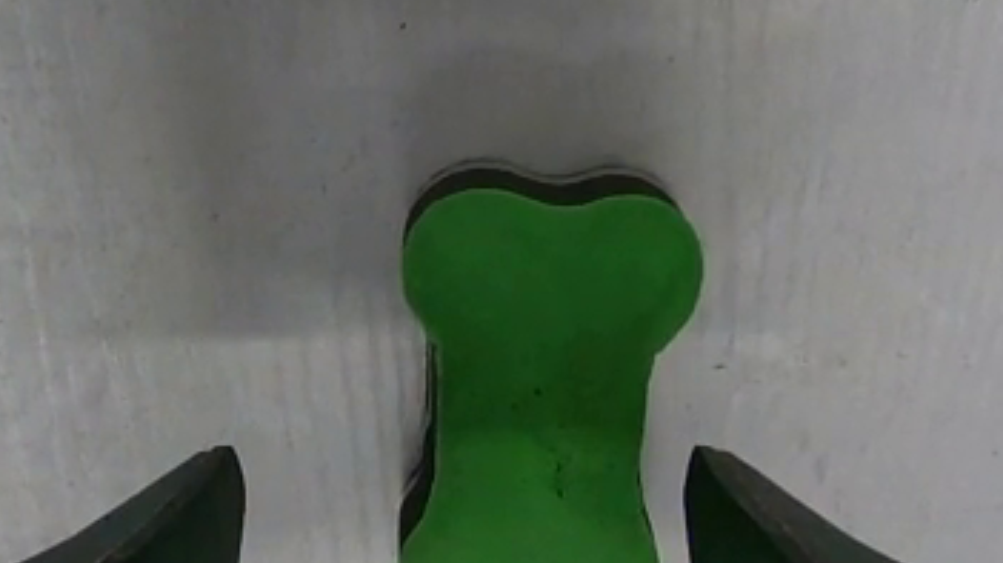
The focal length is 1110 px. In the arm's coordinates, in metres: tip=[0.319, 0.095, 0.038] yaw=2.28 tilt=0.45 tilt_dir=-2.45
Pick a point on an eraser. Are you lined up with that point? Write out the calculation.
Eraser: pixel (538, 410)
Where the gripper would land: (459, 439)
Offset right in the image ≈ 0.012 m
Offset up in the image ≈ 0.004 m
Image right, in the arm's axes = (cos(yaw), sin(yaw)) = (cos(2.28), sin(2.28)) = (-0.651, 0.759)
Image up, in the arm's axes = (-sin(yaw), cos(yaw)) = (-0.759, -0.651)
Move = offset right * image right + offset up * image up = 0.012 * (-0.651, 0.759) + 0.004 * (-0.759, -0.651) = (-0.011, 0.007) m
New position = tip + move = (0.319, 0.095) + (-0.011, 0.007) = (0.308, 0.102) m
Distance to move = sqrt((-0.011)^2 + 0.007^2) = 0.013 m
Lined up (within 0.02 m)? 0.013 < 0.02, so yes
